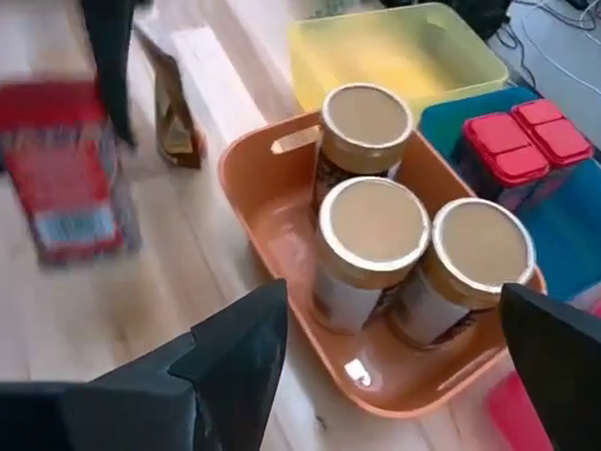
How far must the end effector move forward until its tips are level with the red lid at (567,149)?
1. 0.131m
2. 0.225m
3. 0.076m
2.
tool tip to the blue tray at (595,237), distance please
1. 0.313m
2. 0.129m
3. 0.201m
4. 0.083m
1.
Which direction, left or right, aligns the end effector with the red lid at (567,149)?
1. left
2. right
2.
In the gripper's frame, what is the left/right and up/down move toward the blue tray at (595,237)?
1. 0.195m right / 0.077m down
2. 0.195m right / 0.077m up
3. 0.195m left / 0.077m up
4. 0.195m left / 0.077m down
1.
